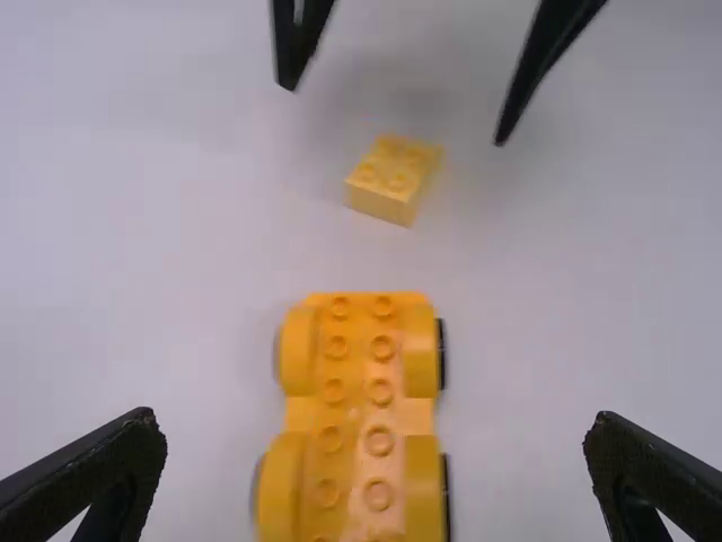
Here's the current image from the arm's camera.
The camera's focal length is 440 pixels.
Operator: whats the distance to the block at pixel column 387, row 185 from the gripper fingers
Round it.
Robot: Approx. 5 in
